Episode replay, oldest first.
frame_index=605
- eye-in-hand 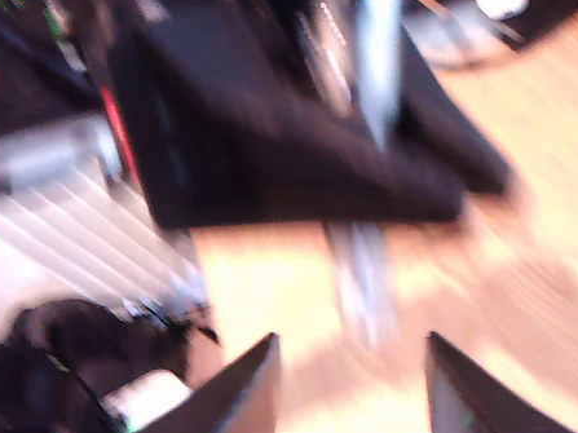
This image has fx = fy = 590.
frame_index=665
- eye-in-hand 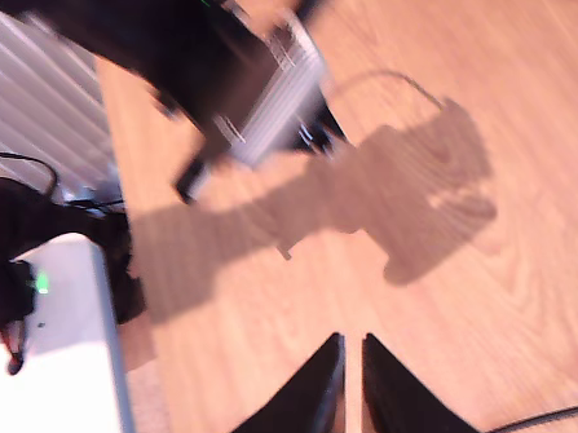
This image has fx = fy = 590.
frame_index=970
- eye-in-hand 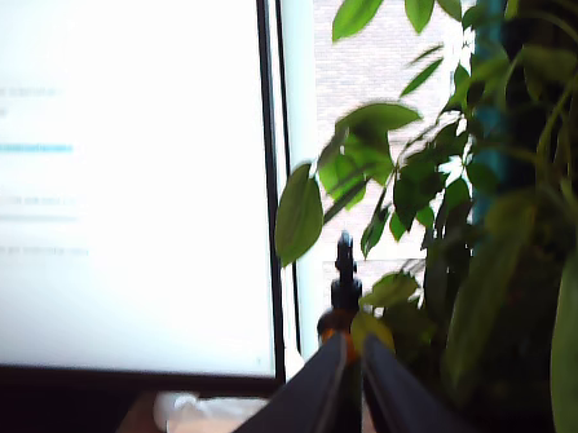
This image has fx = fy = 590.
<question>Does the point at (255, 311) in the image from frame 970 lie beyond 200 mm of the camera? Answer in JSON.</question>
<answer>{"answer": true}</answer>
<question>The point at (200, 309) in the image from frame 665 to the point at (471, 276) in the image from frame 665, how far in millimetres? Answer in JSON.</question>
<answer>{"answer_mm": 220}</answer>
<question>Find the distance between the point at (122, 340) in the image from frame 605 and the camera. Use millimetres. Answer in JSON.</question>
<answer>{"answer_mm": 1352}</answer>
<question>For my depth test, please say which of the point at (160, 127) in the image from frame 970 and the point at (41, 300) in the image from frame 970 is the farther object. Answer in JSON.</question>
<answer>{"answer": "point at (41, 300) in the image from frame 970"}</answer>
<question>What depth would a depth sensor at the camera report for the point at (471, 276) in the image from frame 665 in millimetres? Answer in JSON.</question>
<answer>{"answer_mm": 415}</answer>
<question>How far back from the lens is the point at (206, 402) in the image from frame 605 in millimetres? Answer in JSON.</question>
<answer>{"answer_mm": 98}</answer>
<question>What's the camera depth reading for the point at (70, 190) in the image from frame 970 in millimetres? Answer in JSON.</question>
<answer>{"answer_mm": 440}</answer>
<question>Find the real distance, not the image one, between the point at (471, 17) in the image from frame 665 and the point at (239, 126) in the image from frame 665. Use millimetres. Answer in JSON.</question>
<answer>{"answer_mm": 325}</answer>
